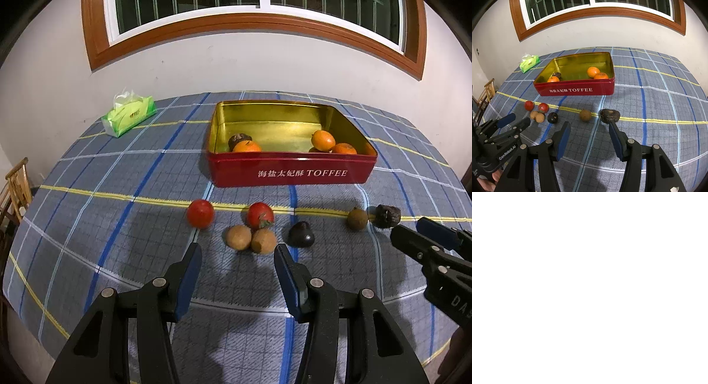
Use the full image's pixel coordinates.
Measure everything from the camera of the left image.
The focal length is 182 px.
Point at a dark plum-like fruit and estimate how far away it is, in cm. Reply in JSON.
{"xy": [301, 235], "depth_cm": 16.0}
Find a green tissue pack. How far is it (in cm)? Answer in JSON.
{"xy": [130, 117], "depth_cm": 35.5}
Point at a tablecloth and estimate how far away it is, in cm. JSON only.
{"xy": [118, 236], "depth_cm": 18.6}
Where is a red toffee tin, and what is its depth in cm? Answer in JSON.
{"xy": [292, 173], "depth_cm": 21.1}
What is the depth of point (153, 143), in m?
0.316
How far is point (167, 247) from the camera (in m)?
0.178
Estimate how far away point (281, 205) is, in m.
0.203
